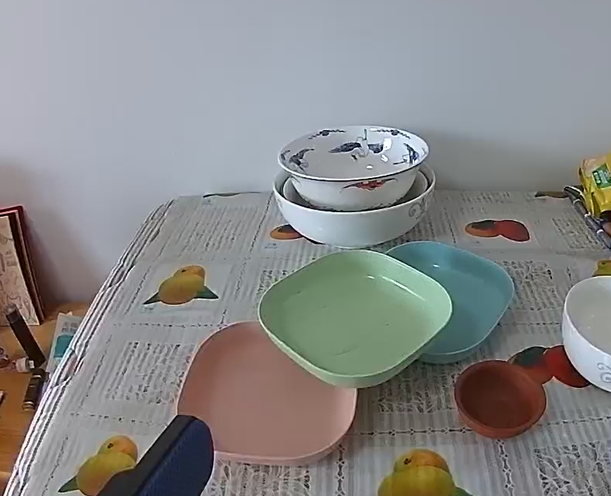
Query: i need the depth for the larger white bowl near 354,218
[millimetres] Just the number.
Result: 505
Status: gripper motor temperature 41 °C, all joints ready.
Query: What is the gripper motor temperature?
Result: 41 °C
Query: Of the two, the green plate near 354,316 and the blue-patterned bowl near 354,164, which one is farther back?
Result: blue-patterned bowl
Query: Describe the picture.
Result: Several colorful plates and some bowls sit on a table with a fruit-patterned cloth, against a plain pale wall.
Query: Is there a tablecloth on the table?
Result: Yes, there is.
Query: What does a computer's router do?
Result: A router passes data between networks, such as a home network and the internet.
Query: Find the distance between pixel 213,307 and the camera. [millimetres] Just the number.
Result: 501
Query: How far from the camera would you say the pink plate near 265,395 is? [millimetres] Just the number.
Result: 385
